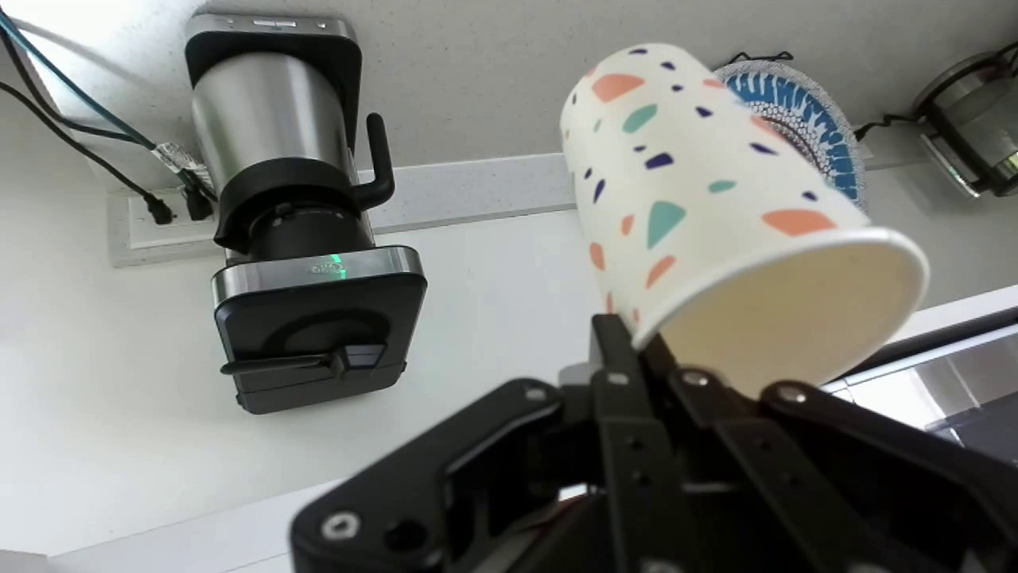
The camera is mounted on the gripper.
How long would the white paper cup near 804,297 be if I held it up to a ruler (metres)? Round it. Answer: Approximately 0.13 metres.
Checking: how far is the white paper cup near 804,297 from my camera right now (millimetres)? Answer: Approximately 185 millimetres.
